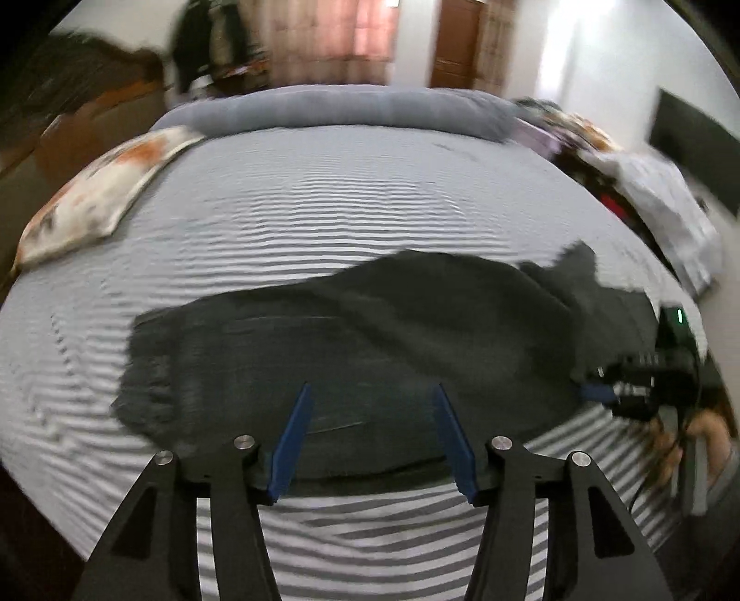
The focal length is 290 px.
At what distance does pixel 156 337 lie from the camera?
0.837 ft

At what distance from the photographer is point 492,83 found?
2633 mm

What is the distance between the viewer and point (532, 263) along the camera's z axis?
40.3 centimetres

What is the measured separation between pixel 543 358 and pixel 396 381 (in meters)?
0.191

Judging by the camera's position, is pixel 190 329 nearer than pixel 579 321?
Yes

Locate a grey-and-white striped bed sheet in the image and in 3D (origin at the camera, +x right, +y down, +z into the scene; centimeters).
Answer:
(287, 208), at (-14.3, -17.6, 44.7)

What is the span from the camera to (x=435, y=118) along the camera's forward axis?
936mm

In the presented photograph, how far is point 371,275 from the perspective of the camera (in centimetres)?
34.7

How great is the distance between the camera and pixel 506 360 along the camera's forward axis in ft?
0.978

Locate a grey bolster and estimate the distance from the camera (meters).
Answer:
[352, 109], 0.872 meters

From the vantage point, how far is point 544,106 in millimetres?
1818

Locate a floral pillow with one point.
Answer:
(102, 194)

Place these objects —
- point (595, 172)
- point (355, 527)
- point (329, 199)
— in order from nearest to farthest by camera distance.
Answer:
point (355, 527)
point (329, 199)
point (595, 172)

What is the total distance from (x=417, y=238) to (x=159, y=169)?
27.83 inches

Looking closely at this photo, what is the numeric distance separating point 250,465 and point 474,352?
0.907 ft

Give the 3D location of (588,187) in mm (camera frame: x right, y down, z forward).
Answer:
(1666, -953, 1541)

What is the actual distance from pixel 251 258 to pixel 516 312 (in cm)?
35.8

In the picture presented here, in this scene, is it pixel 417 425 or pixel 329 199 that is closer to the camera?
pixel 417 425

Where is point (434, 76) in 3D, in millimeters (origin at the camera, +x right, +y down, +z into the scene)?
(828, -3112, 2704)

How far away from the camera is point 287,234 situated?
15.65 inches
